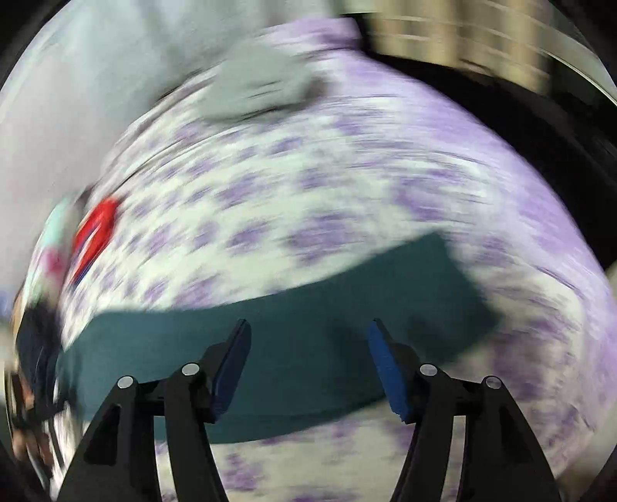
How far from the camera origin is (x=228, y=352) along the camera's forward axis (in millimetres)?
87

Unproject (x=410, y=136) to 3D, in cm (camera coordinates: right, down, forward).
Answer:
(13.7, -17.3, 26.8)

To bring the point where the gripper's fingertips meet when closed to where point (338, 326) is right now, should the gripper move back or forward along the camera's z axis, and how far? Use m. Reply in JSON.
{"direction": "forward", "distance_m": 0.056}

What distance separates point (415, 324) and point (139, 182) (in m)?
0.61

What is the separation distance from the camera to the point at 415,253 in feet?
0.63

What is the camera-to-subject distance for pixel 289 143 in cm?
32.6

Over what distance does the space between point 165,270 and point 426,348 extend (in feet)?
1.04

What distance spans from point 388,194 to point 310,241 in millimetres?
97

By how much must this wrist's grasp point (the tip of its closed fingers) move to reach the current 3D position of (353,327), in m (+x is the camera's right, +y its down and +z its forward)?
(0.034, 0.014, 0.052)

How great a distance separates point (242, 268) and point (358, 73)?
0.41 metres

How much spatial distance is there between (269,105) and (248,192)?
8.12 inches

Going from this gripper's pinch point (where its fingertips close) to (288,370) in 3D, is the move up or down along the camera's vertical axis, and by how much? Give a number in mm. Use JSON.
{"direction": "down", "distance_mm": 51}

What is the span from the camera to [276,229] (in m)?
0.25

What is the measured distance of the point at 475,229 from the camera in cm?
18.2

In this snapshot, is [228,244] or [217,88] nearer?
[228,244]

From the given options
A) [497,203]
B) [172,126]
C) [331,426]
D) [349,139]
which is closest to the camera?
[331,426]

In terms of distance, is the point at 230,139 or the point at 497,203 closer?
the point at 497,203

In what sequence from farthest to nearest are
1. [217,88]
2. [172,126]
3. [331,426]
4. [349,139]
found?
[172,126] → [217,88] → [349,139] → [331,426]

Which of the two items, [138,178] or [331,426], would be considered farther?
[138,178]

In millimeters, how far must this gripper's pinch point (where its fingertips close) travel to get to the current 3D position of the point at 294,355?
69

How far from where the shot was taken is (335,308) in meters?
0.19

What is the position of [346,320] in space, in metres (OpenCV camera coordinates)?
(0.030, 0.046, 0.185)

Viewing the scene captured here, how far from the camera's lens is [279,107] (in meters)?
0.38

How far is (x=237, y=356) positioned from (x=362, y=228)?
169mm

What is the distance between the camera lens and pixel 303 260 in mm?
225

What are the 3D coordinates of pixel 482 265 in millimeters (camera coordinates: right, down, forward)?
(151, 2, 167)

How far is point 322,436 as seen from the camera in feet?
0.47
